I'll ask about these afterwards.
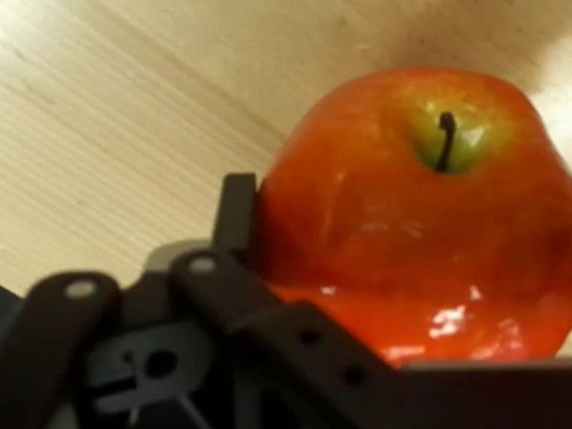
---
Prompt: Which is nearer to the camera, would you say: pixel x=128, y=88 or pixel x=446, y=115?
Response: I'd say pixel x=446, y=115.

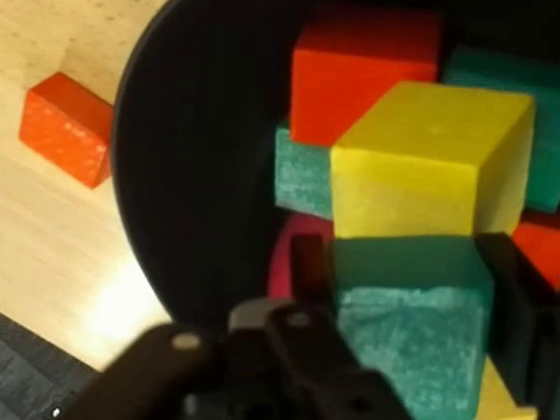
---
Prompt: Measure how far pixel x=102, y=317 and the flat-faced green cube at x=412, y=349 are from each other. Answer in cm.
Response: Looks like 25.8cm.

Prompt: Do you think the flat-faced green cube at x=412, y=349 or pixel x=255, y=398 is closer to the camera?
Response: Pixel x=255, y=398, by the look of it.

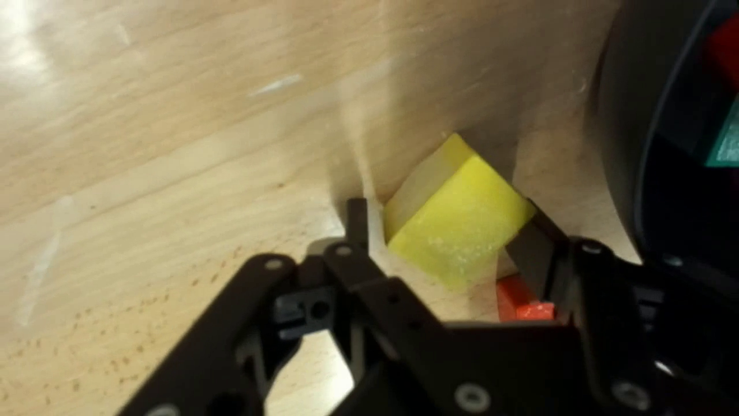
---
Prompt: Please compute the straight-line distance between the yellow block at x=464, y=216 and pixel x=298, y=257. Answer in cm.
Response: Close to 7.0cm.

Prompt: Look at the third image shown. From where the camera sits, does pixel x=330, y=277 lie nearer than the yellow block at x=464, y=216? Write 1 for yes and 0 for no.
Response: 1

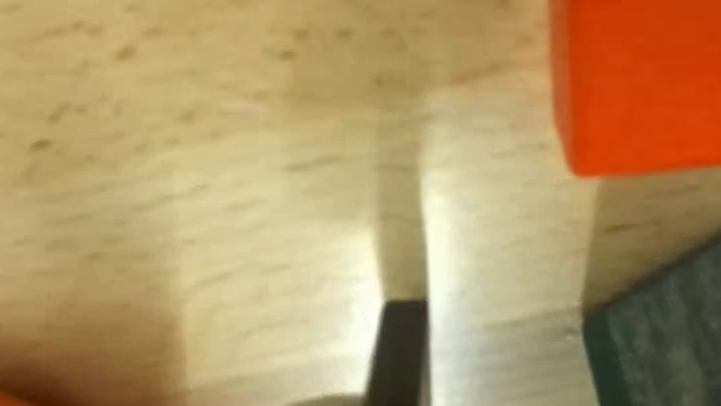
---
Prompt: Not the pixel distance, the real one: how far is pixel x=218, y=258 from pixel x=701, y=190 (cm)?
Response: Just about 7.6cm.

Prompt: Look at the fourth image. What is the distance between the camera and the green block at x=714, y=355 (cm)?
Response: Estimated at 12.9cm.

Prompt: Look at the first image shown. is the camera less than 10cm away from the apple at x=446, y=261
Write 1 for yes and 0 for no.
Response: 0

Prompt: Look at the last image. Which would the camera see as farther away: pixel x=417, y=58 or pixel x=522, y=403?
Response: Pixel x=522, y=403 is further.

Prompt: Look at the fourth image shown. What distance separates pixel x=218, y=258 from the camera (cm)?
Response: Pixel x=218, y=258 sits about 15.6cm away.

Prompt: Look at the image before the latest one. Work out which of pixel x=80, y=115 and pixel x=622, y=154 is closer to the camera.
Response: Pixel x=622, y=154 is in front.

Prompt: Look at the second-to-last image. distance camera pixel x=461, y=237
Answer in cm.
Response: Pixel x=461, y=237 sits about 13.7cm away.

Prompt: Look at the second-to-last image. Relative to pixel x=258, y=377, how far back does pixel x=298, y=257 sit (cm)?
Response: By about 7.3cm.

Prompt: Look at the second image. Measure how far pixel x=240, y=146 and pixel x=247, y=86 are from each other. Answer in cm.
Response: My estimate is 2.3cm.

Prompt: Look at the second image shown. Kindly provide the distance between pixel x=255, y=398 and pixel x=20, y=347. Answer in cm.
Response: My estimate is 233.1cm.

